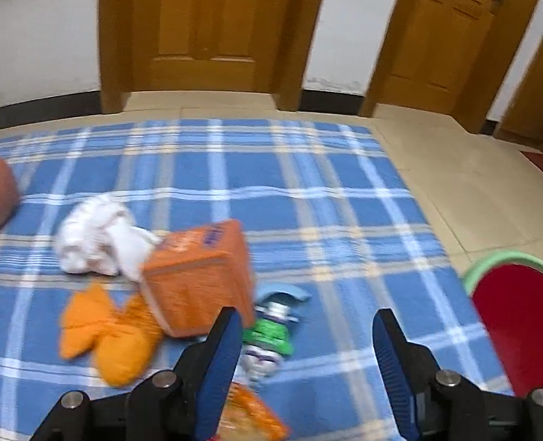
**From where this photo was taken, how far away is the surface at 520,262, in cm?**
Maybe 28.9 centimeters.

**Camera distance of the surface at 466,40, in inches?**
Roughly 63.4 inches from the viewpoint.

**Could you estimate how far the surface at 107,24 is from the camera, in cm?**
I'd estimate 114.2 centimeters.

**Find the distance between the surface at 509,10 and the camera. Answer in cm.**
Roughly 134.3 centimeters from the viewpoint.

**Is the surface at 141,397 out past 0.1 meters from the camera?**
no

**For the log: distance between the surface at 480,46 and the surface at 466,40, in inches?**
That's roughly 5.4 inches.

